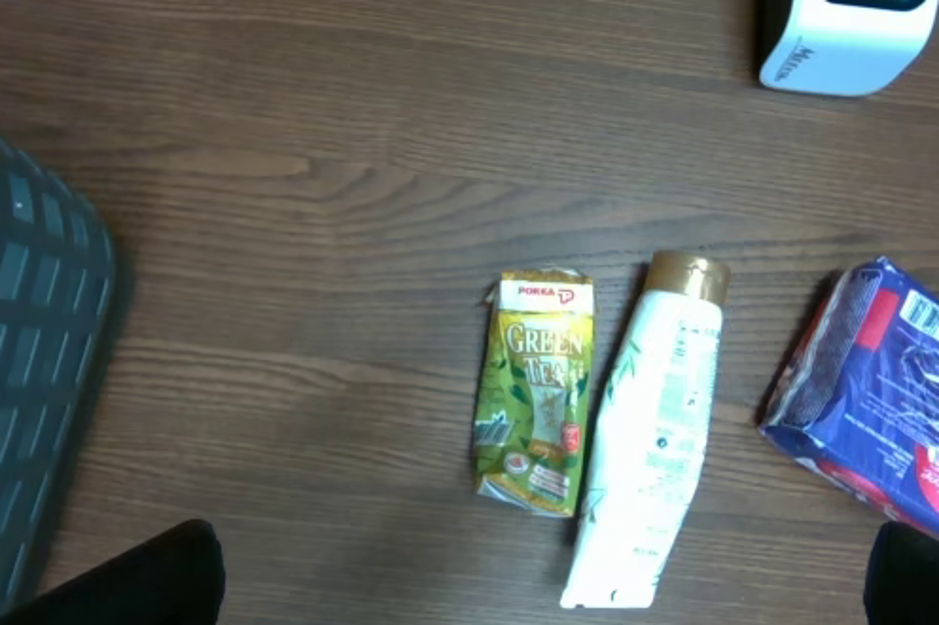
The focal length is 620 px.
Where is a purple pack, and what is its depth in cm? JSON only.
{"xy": [907, 392], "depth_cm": 34.3}
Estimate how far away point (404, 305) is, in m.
0.380
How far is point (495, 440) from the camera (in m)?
0.348
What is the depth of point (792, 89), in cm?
41.5
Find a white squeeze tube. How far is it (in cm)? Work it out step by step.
Pixel: (655, 402)
Edges: (616, 606), (686, 255)
Span in pixels = √((686 - 616)² + (606 - 255)²) = 358 px
True span ≈ 20.4 cm
Depth = focal length · true span / span in pixels = 620 · 20.4 / 358 = 35.3 cm
